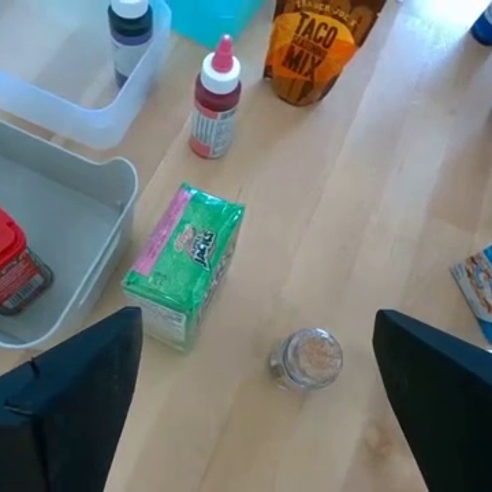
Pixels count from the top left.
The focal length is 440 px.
If the taco-mix pouch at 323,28 were shoved straight toward the red-capped bottle at 219,86, which way would it slide in the camera's view, left or right?
Answer:
Left
Would moving the taco-mix pouch leftward in the camera view bring it horizontally closer to the red-capped bottle at 219,86?
Answer:
Yes
